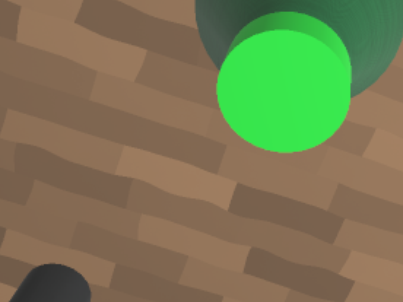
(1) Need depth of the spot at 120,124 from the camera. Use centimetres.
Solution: From where the picture was taken, the spot at 120,124 is about 41.2 centimetres away.
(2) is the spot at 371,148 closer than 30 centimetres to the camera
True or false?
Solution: False
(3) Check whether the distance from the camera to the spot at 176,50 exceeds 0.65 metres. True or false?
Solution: False
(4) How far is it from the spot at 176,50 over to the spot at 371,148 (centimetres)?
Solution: The distance separating the spot at 176,50 and the spot at 371,148 is roughly 10.7 centimetres.
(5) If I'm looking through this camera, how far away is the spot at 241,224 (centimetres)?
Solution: In camera coordinates, the spot at 241,224 has a depth of 42.7 centimetres.
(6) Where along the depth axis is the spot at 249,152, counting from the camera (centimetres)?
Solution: The distance from the camera to the spot at 249,152 is 40.7 centimetres.
